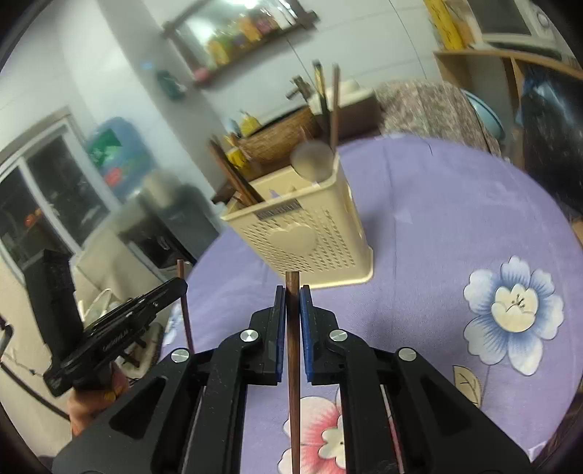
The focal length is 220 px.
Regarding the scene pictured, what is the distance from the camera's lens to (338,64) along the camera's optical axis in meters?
0.856

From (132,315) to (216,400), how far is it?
0.124 meters

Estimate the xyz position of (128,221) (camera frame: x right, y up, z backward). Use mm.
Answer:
(-793, 71, -876)

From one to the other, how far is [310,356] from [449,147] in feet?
1.646

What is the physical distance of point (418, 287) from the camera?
0.751 ft

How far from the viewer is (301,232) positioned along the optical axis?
23.2 centimetres

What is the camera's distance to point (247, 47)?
794 mm

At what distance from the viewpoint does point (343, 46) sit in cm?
78.3

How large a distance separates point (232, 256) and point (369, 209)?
11.93 inches

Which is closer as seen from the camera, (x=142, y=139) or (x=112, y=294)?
(x=112, y=294)

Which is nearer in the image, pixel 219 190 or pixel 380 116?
pixel 380 116

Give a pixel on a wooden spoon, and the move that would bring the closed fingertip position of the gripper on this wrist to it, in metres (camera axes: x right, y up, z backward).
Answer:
[313, 160], offset (0.016, 0.098, -0.046)

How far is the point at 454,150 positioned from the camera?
355 mm

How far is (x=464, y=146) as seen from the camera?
0.344 meters

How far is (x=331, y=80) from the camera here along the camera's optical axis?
0.925m

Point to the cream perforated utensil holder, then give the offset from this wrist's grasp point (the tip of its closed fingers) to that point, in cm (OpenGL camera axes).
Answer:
[310,240], offset (1.8, 3.2, -11.0)

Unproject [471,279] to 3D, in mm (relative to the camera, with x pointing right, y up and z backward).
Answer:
(205, -50, -192)

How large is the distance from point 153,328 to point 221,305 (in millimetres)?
501

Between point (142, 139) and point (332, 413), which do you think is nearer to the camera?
point (332, 413)
